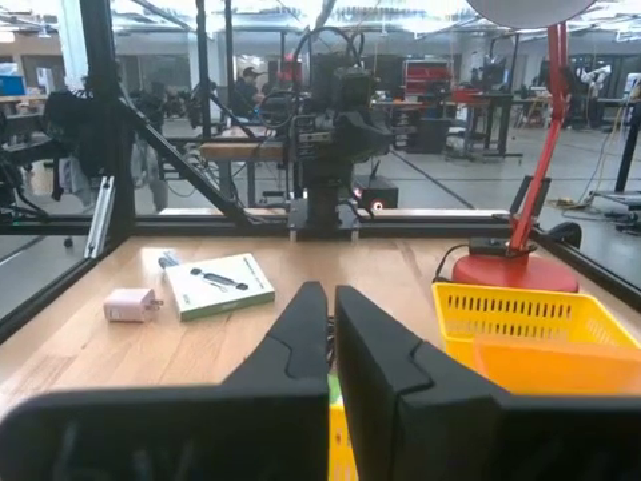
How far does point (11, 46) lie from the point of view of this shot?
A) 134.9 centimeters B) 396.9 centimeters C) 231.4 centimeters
B
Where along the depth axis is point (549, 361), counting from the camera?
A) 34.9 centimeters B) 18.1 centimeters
A
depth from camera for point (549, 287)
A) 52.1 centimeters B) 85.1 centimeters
A
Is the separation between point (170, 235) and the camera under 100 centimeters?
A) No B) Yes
B
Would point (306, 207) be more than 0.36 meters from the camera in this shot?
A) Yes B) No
A
